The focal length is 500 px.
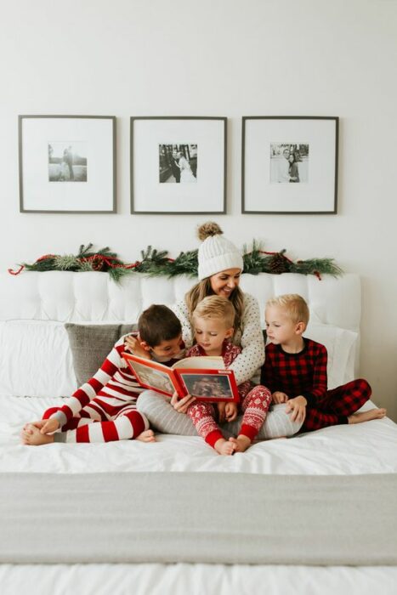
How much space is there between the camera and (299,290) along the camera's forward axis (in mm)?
2439

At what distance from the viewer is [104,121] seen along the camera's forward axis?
2529 millimetres

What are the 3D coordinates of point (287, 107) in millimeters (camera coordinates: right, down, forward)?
(453, -964, 2541)

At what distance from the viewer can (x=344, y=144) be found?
8.40 ft

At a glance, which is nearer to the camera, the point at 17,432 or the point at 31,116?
the point at 17,432

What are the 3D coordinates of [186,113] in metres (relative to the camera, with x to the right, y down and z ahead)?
(-0.06, -0.93, 2.54)

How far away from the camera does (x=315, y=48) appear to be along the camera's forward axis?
99.0 inches

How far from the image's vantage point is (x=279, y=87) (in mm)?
2533

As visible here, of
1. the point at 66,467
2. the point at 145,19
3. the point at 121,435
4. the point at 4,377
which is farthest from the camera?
the point at 145,19

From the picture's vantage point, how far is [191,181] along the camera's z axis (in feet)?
8.41

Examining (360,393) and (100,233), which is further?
(100,233)

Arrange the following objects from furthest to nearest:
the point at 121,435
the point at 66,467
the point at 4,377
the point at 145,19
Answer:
the point at 145,19 → the point at 4,377 → the point at 121,435 → the point at 66,467

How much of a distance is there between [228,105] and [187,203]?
1.75 feet

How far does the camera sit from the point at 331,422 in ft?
5.72

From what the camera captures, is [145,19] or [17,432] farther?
[145,19]

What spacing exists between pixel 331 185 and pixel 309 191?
4.5 inches

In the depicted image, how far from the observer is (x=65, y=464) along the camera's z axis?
1.32m

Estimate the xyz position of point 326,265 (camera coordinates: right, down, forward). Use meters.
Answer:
(0.64, -0.16, 2.50)

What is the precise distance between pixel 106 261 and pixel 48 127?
29.3 inches

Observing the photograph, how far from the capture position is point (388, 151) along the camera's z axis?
2559 mm

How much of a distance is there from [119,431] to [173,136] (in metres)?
1.57

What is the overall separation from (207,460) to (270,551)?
0.44 metres

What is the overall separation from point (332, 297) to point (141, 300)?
3.06ft
